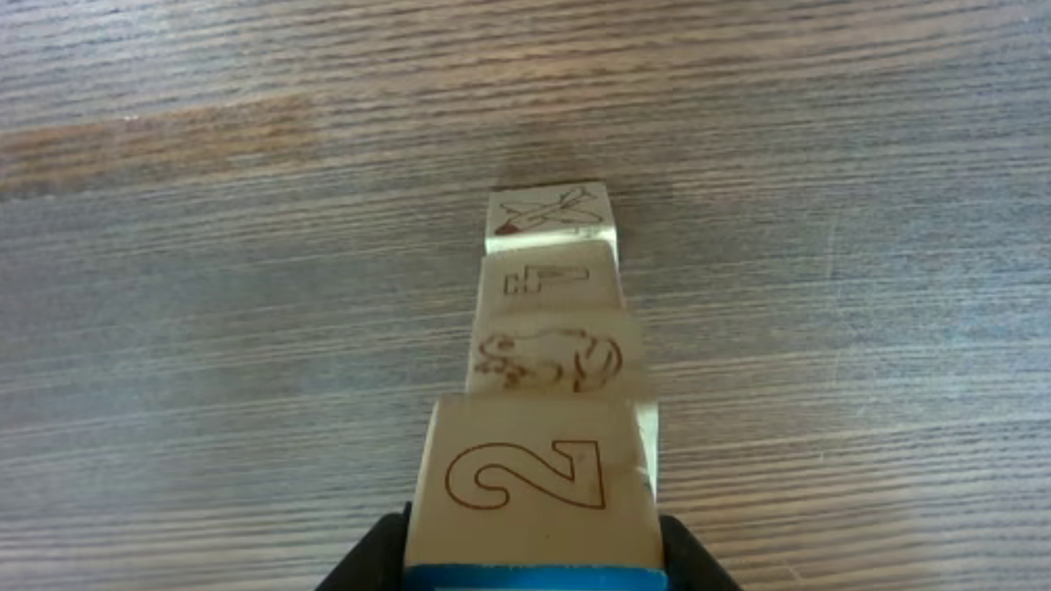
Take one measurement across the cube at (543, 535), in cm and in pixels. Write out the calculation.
Actual span ≈ 2.9 cm
Edges: (408, 535), (659, 535)
Span in the image = 659 − 408 = 251 px
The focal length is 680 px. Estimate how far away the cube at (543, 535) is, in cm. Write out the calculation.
Depth = focal length × actual span ÷ span in the image = 680 × 2.9 ÷ 251 = 7.9 cm
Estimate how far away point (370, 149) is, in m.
0.17
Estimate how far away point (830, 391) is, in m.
0.22
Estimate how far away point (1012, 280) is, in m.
0.20
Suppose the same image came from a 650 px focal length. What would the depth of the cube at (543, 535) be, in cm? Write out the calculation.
Depth = focal length × actual span ÷ span in the image = 650 × 2.9 ÷ 251 = 7.5 cm
